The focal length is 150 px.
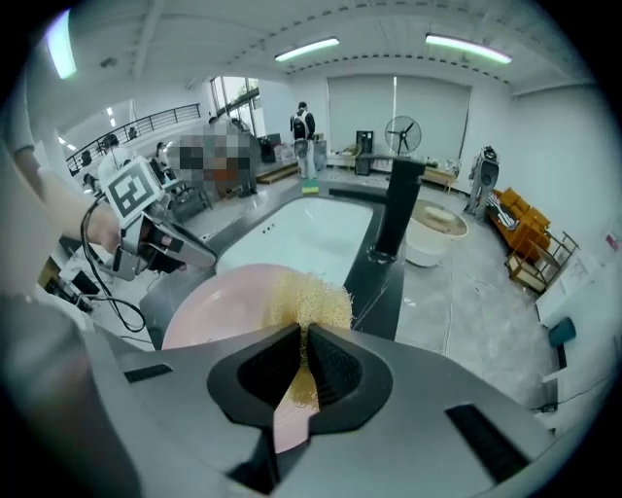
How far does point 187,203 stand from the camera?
2314 mm

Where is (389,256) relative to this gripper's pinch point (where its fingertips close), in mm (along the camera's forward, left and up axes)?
(159, -162, 43)

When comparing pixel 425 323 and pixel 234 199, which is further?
pixel 234 199

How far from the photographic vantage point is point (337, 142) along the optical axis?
11.202 feet

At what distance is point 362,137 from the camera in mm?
2626

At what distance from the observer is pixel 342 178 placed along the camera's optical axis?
3.045 metres

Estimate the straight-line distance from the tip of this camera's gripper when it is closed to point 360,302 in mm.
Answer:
140

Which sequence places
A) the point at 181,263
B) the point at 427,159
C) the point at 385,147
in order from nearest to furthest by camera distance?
the point at 181,263 < the point at 427,159 < the point at 385,147

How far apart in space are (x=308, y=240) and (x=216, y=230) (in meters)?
2.046

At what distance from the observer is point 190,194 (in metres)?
2.334

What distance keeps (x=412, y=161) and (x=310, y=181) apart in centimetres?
46.4

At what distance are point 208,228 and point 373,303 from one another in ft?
8.394

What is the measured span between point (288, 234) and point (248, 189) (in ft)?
9.381

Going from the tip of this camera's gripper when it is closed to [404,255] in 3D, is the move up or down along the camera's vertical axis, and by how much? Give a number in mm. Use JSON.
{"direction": "up", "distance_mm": 44}

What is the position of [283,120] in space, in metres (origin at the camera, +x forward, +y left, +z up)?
(3.505, 0.779, 3.905)

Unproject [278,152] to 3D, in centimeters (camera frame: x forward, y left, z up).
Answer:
(374.1, 89.5, 285.4)

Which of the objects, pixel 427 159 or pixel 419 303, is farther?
pixel 427 159

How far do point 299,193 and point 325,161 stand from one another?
149.51 inches

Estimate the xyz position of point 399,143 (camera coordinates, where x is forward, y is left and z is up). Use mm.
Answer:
(2331, -1847, 2197)

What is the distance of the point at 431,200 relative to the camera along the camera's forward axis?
6.897ft

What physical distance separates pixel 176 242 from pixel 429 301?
139.8cm

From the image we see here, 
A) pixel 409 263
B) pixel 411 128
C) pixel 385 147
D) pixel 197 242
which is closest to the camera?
pixel 197 242

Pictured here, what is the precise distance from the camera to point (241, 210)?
7.657 feet

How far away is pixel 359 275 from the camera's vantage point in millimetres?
250

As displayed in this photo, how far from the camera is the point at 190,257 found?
0.602 ft

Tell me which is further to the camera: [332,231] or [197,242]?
[332,231]

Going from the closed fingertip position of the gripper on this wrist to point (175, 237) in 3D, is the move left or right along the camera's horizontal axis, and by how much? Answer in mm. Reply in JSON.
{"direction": "left", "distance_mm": 177}
